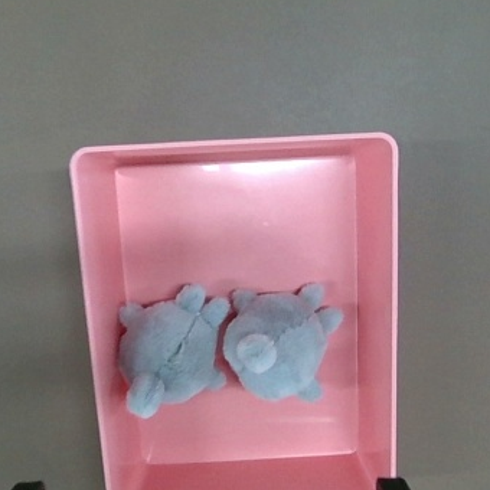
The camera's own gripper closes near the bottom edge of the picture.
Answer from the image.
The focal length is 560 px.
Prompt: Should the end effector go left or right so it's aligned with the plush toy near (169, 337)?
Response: My answer: left.

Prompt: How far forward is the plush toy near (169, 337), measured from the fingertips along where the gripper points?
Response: The plush toy near (169, 337) is 0.310 m ahead.

